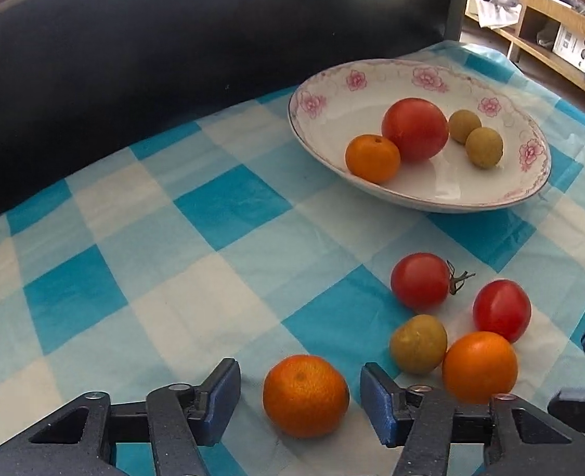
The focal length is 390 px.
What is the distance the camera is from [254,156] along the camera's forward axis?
10.19 inches

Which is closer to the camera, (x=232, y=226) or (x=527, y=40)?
(x=232, y=226)

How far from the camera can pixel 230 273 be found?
7.65 inches

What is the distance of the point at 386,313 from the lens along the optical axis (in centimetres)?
17.7

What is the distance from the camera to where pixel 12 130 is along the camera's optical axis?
0.229 metres

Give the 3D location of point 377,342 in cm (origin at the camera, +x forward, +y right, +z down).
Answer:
(16.8, 3.8, 4.6)

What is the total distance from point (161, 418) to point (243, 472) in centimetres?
6.7

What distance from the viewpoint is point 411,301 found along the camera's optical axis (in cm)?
16.9

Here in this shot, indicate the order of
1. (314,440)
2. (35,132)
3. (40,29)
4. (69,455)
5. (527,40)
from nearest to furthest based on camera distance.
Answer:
(69,455) → (314,440) → (40,29) → (35,132) → (527,40)

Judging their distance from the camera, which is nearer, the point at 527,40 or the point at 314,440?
the point at 314,440

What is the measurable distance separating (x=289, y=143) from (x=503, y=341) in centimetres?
19.0

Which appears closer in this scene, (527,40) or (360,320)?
(360,320)

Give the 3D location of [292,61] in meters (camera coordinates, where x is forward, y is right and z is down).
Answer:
(0.311, -0.001, -0.152)

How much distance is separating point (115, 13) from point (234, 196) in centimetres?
16.0

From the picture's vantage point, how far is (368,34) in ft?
1.083

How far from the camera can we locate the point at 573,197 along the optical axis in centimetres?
22.8

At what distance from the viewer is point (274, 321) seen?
17.6 centimetres

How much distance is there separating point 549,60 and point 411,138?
1052 mm

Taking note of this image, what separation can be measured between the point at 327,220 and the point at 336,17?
20.3 cm

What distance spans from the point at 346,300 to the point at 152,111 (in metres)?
0.204

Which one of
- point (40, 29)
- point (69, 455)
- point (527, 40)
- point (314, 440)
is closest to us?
point (69, 455)

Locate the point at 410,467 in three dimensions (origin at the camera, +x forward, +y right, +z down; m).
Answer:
(0.060, 0.021, 0.041)

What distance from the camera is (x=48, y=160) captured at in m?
0.247
